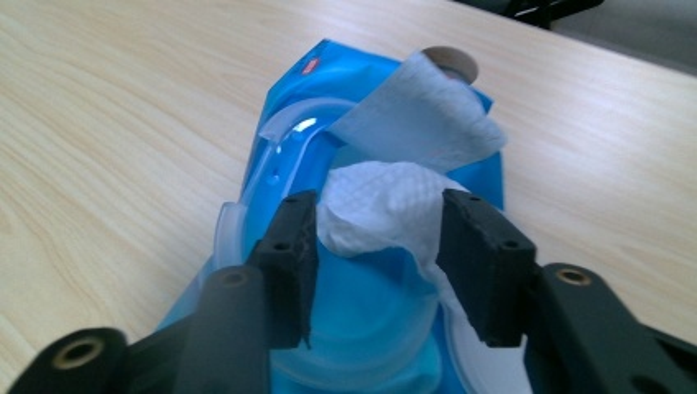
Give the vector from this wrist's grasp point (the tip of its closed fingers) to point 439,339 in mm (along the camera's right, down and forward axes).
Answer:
(21, 38, 3)

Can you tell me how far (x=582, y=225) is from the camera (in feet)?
0.648

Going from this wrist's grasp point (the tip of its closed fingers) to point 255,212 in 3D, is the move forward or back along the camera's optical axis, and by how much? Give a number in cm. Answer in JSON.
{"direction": "back", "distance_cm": 2.1}

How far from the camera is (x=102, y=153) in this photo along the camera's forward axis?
22.9 cm

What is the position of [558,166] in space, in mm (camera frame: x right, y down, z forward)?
(130, -19, 219)

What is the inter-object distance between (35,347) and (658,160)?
359 mm

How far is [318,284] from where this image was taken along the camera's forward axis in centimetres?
10.5

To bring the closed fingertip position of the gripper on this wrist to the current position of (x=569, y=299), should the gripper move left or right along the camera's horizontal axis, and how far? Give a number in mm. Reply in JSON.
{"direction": "right", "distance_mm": 30}

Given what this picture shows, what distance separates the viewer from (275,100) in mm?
141

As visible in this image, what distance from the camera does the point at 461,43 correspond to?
0.925 feet

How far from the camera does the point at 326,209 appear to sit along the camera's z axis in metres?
0.100

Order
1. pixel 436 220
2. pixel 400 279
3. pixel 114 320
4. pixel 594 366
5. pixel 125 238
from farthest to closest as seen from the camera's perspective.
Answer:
pixel 125 238 > pixel 114 320 > pixel 400 279 > pixel 436 220 > pixel 594 366

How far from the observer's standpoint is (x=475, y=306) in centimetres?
7.9

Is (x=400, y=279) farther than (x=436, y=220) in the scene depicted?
Yes

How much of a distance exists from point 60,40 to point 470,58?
1.092ft

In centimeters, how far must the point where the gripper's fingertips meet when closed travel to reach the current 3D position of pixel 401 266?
1.6

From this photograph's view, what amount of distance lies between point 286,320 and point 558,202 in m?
0.190

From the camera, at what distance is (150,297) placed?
0.180 meters

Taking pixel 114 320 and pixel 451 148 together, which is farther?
pixel 114 320

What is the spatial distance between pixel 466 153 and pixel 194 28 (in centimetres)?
28.3

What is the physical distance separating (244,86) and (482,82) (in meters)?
0.174

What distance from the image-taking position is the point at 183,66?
0.272 meters

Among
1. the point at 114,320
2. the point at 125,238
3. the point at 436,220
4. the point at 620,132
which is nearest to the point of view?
the point at 436,220

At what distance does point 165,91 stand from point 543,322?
275 millimetres

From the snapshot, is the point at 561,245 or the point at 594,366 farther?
the point at 561,245

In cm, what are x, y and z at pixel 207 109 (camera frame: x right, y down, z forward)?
(-9.7, -6.2, 24.8)

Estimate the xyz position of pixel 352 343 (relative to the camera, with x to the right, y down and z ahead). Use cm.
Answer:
(0.2, 4.2, 10.3)
